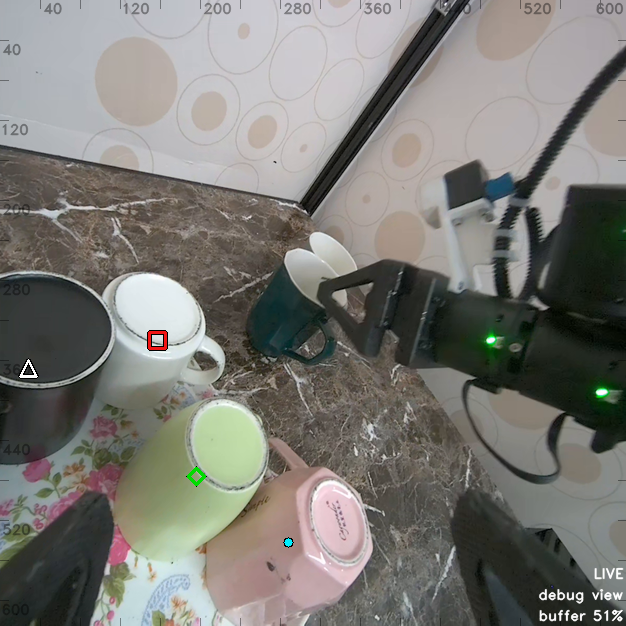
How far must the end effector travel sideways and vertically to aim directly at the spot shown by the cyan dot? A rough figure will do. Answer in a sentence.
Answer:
Jog 0.00 meters right and 0.12 meters down.
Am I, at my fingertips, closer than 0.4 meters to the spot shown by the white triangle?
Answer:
yes
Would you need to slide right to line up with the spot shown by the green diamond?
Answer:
no
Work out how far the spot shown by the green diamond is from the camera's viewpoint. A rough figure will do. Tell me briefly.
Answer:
0.20 meters, roughly.
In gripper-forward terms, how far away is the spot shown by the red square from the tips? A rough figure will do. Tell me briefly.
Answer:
Roughly 0.16 meters.
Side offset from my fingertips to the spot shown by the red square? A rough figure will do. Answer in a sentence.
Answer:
That's 0.09 meters left.
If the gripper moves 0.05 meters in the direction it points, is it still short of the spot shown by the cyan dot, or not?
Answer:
yes
